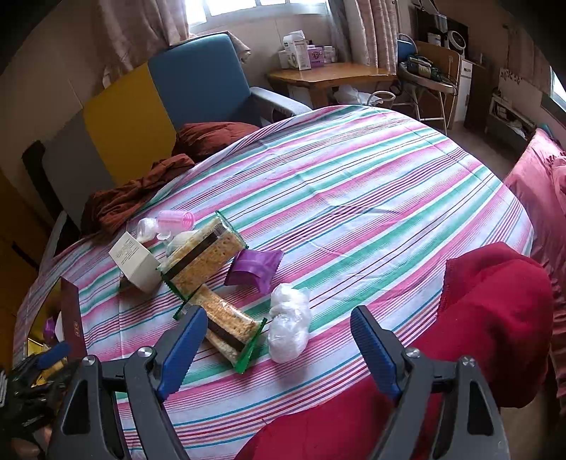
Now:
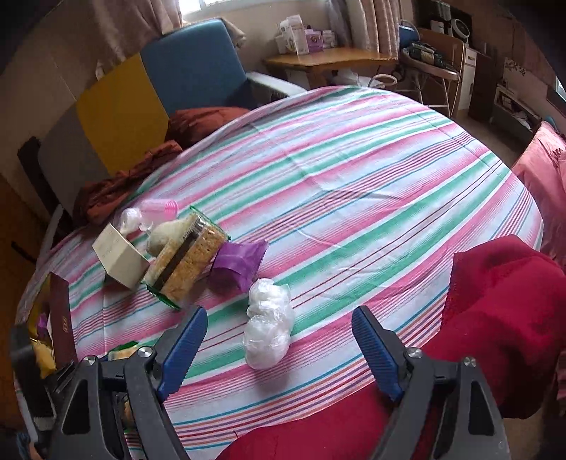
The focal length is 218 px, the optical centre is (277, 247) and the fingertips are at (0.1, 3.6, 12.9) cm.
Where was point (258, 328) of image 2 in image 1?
[282, 325]
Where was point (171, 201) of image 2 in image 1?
[188, 212]
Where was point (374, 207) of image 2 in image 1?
[376, 221]
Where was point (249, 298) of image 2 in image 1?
[272, 299]
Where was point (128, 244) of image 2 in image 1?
[148, 251]
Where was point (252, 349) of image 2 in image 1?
[277, 344]
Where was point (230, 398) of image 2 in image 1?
[255, 391]
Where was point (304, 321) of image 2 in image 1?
[318, 320]
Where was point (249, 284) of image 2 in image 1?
[268, 287]
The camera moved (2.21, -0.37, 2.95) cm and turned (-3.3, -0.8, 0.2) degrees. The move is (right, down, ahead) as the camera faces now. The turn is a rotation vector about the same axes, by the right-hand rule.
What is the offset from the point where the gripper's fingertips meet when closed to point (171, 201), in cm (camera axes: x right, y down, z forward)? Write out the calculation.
In image 1: (188, 212)
Lens distortion: too large to triangulate
Depth: about 29.9 cm
Right of the camera: about -16.2 cm
Down from the camera: about -7.0 cm
Offset = (right, down, depth) - fingertips = (-16.2, -7.0, 29.9) - (0.1, 3.6, 12.9) = (-16.3, -10.6, 17.0) cm
If I closed now, would that point be between the fingertips? no
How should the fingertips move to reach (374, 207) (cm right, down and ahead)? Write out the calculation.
In image 1: (376, 221)
Lens distortion: small
With the camera's turn undone = (376, 221) rotated by (3.3, 0.8, -0.2) degrees = (380, 208)
Disparity in x = 380 - 374 = 6 px, too small to triangulate
Depth: about 24.3 cm
Right of the camera: about 11.7 cm
Down from the camera: about -4.8 cm
Offset = (right, down, depth) - fingertips = (11.7, -4.8, 24.3) - (0.1, 3.6, 12.9) = (11.6, -8.4, 11.4) cm
If I closed now, would that point be between the fingertips? no
